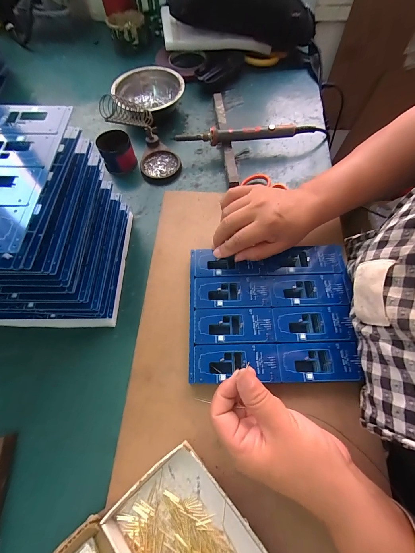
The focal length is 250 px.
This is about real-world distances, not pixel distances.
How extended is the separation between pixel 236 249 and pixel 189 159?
0.223 meters

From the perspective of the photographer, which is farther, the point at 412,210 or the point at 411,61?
the point at 411,61

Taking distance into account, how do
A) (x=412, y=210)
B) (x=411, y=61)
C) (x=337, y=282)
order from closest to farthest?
(x=412, y=210) → (x=337, y=282) → (x=411, y=61)

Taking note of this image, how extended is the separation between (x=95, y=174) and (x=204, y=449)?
0.334 meters

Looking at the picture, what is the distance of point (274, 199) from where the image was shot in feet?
0.936

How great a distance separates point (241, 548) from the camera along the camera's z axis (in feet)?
0.723

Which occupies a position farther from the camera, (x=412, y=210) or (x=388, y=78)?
(x=388, y=78)

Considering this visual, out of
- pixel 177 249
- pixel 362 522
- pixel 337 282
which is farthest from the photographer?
pixel 177 249

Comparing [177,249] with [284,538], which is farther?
[177,249]

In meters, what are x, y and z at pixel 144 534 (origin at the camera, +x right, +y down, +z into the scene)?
(-0.056, 0.229, 0.226)

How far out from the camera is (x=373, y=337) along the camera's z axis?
0.217m

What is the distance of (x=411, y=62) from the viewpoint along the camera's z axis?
0.587 meters

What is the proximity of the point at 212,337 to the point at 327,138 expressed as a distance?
39.1cm

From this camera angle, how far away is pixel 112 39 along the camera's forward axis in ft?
1.725

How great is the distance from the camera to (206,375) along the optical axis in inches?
10.54

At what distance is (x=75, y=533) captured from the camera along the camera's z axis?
0.213 meters

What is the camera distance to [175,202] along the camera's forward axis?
1.281 ft

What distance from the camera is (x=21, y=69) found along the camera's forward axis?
54.6 cm

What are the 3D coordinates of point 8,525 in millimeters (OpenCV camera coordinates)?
(-189, 237, 242)

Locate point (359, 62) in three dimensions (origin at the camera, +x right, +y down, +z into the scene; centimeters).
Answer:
(36.3, -51.3, 61.0)

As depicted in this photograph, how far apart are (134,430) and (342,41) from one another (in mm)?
825

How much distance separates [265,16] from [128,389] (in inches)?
25.11

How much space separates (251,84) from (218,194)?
0.884 ft
